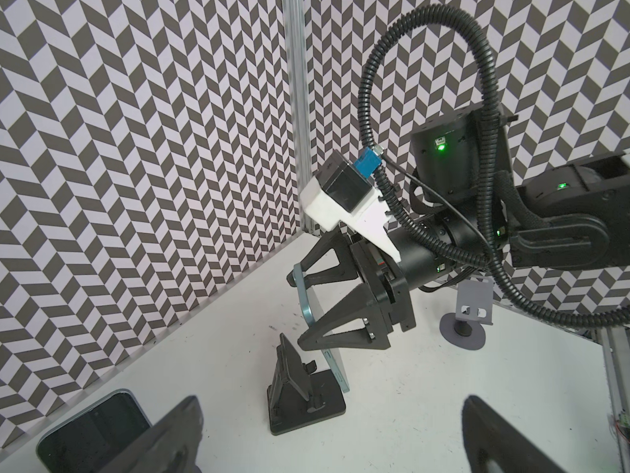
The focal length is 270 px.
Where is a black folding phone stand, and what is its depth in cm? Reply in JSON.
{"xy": [290, 400], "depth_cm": 41.1}
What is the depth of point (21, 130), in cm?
32.0
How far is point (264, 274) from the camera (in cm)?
65.5
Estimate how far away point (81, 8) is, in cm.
32.7
